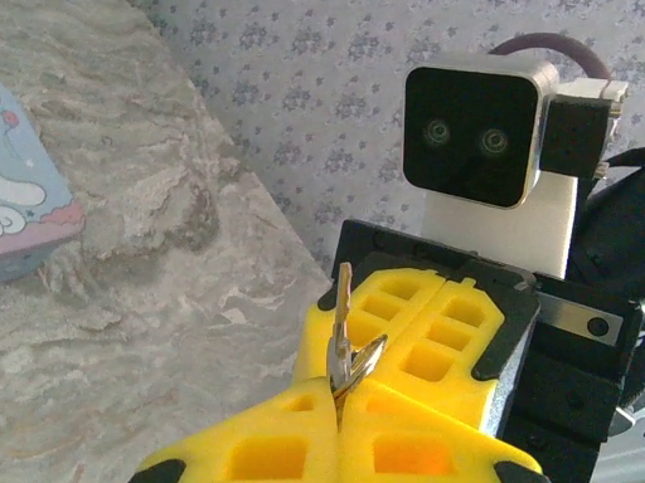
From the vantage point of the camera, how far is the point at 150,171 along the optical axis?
559mm

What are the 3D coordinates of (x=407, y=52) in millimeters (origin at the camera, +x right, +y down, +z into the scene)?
(120, -268, 686)

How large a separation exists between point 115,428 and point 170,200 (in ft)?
0.860

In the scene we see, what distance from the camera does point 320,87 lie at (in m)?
0.741

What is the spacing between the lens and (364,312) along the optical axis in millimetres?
130

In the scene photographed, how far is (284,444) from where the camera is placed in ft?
0.238

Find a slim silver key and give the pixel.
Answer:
[340, 301]

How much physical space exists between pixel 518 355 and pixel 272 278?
21.07 inches

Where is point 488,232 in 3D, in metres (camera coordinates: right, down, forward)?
(0.056, -0.003, 0.167)

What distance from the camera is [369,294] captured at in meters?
0.136

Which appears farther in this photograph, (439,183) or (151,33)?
(151,33)

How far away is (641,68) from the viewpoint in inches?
23.85

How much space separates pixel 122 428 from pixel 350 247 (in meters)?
0.300

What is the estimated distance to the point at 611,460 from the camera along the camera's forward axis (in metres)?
0.411

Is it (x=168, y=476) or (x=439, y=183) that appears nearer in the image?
(x=168, y=476)

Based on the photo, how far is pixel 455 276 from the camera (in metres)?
0.145

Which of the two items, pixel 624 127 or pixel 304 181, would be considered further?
pixel 304 181

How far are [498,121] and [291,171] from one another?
2.196ft
